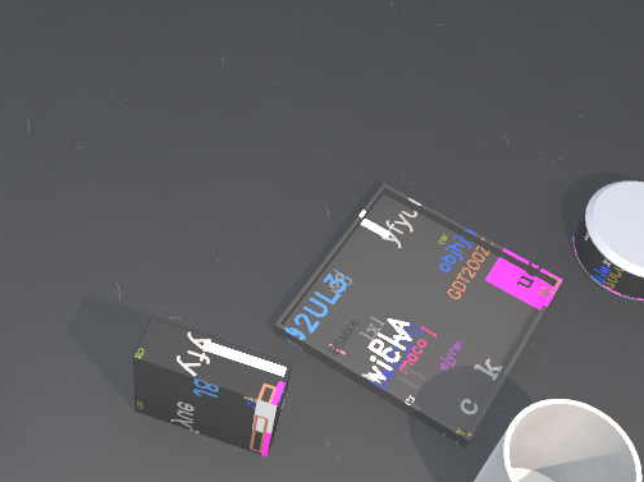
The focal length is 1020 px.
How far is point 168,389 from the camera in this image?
23.12 inches

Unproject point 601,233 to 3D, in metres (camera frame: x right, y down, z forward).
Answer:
(0.190, -0.005, 0.710)

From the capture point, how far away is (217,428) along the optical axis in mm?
609

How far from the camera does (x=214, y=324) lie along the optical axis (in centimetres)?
66.9

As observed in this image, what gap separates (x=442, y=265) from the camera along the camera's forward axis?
717mm

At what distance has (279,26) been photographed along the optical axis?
84.2 centimetres

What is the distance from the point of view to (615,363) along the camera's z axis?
2.267 ft

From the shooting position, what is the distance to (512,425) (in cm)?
55.1

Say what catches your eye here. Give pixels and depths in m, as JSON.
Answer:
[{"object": "tray", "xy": [420, 312], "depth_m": 0.691}, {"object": "box", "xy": [209, 386], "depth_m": 0.569}, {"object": "can", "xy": [639, 241], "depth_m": 0.710}]

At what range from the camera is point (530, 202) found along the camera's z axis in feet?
2.508

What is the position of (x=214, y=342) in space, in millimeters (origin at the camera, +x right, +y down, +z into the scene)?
(-61, 58, 581)
